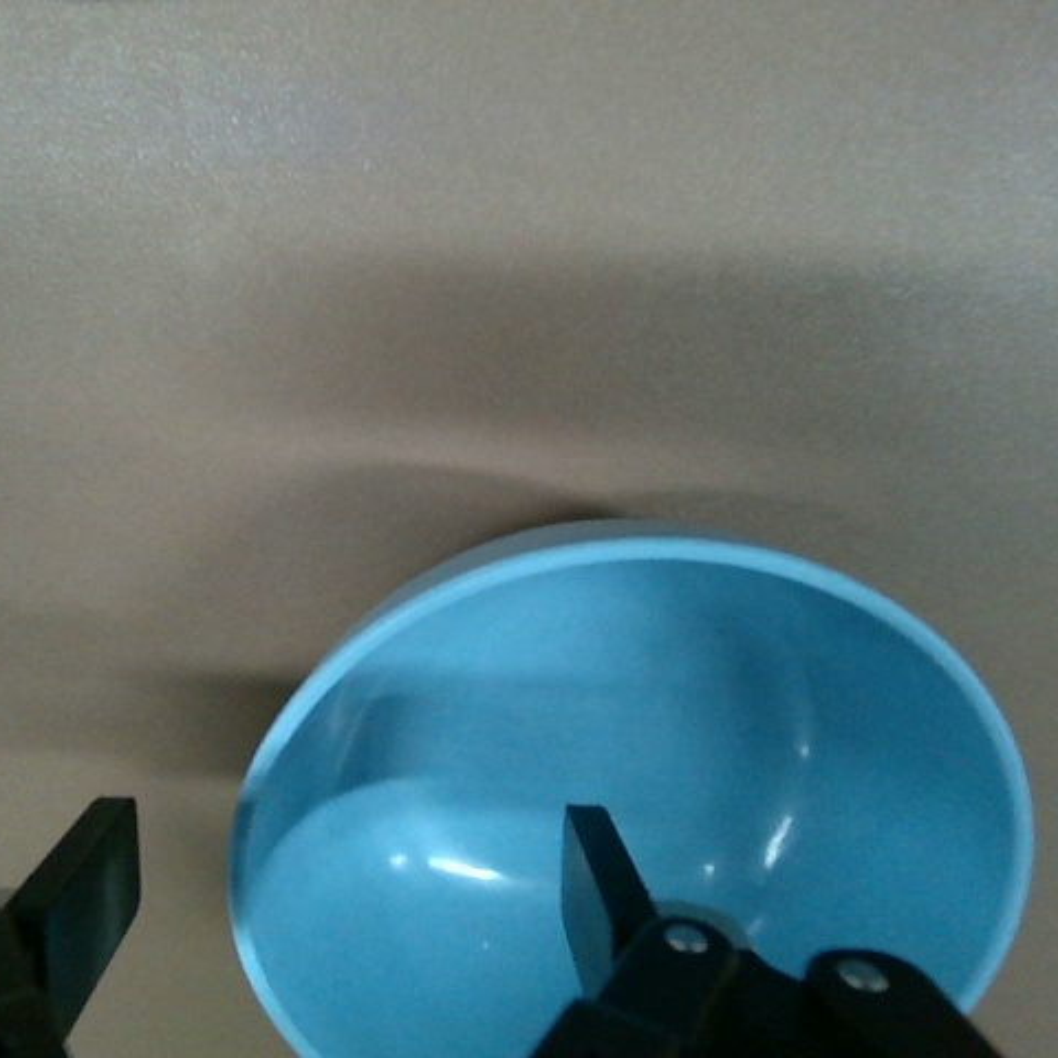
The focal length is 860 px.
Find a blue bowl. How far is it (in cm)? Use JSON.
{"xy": [684, 706], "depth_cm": 18.7}
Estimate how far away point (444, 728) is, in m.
0.191
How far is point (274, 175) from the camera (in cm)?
15.9
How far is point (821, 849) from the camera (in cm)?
17.7
